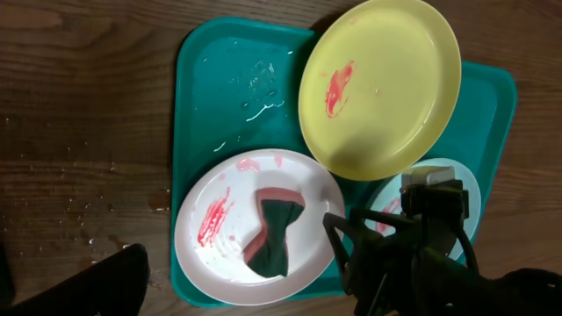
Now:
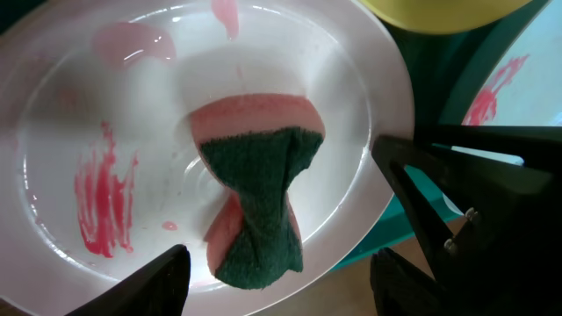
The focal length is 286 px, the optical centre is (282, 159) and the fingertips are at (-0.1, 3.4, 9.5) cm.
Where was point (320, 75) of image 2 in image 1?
[306, 185]
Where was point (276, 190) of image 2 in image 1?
[284, 223]
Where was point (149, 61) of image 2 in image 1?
[249, 170]
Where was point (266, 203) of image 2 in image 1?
[279, 228]
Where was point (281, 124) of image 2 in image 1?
[289, 199]
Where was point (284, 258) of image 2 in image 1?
[281, 262]
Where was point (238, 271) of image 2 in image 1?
[258, 264]
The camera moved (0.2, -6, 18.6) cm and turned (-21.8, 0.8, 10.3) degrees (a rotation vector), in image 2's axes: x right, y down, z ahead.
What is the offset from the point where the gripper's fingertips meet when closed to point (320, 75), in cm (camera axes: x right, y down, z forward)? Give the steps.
Same point in image 1: (306, 185)
Lens distortion: small, but the shift is too small to rely on once the turn is undone
Depth ~ 12.7 cm
Right of the camera = (x - centre x) * depth / focal length = (320 - 282) * 12.7 / 286 = 1.7 cm
Down from the camera = (y - centre y) * depth / focal length = (75 - 159) * 12.7 / 286 = -3.7 cm
From the fingertips = (right, down, depth) - fingertips = (1.7, -3.7, 12.7) - (-0.1, 3.4, 9.5) = (1.8, -7.1, 3.2) cm
Would closing now pinch that exact spot? no
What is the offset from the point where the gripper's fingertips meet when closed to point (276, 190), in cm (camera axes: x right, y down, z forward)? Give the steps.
Same point in image 1: (284, 223)
Lens distortion: small
Without the rotation = (284, 223) rotated by (21.8, -0.8, -10.3) degrees = (281, 112)
Parallax in y = 112 - 190 = -78 px
Pixels from centre = 112 - 159 = -47 px
Depth = (focal length * move down - pixels from centre * move ahead) / parallax = (286 * (-6) - (-47) * 18.6) / (-78) = (-1716 - (-874.2)) / (-78) = -841.8 / (-78) = 10.8 cm
Right of the camera = (x - centre x) * depth / focal length = (276 - 282) * 10.8 / 286 = -0.2 cm
Down from the camera = (y - centre y) * depth / focal length = (190 - 159) * 10.8 / 286 = 1.2 cm
From the fingertips = (right, down, depth) - fingertips = (-0.2, 1.2, 10.8) - (-0.1, 3.4, 9.5) = (-0.1, -2.2, 1.3) cm
Would closing now pinch that exact spot? no
